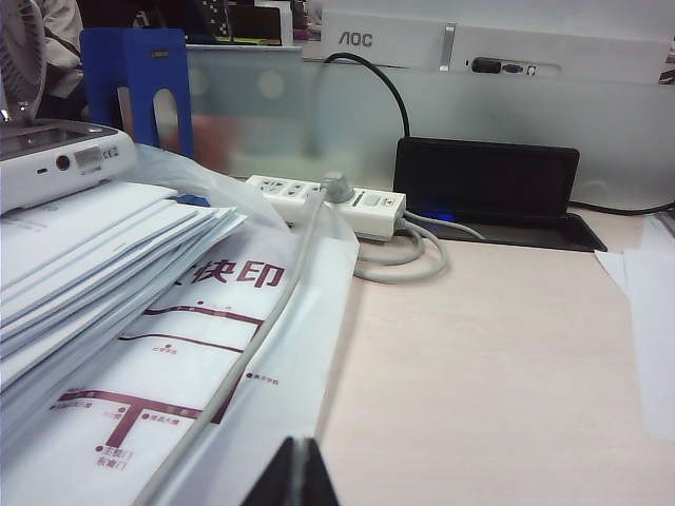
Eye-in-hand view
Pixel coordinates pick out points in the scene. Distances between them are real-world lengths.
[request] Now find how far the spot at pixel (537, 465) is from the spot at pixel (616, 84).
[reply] roughly 51.1 centimetres
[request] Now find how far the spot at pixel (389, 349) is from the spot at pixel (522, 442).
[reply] roughly 11.4 centimetres
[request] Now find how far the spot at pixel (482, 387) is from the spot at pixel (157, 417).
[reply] roughly 21.6 centimetres
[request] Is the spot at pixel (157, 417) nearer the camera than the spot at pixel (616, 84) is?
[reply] yes
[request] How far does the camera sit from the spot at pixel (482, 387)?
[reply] roughly 34.3 centimetres
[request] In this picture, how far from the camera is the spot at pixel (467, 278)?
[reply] roughly 47.9 centimetres
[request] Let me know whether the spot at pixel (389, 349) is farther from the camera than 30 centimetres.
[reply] yes
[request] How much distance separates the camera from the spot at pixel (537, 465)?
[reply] roughly 28.6 centimetres
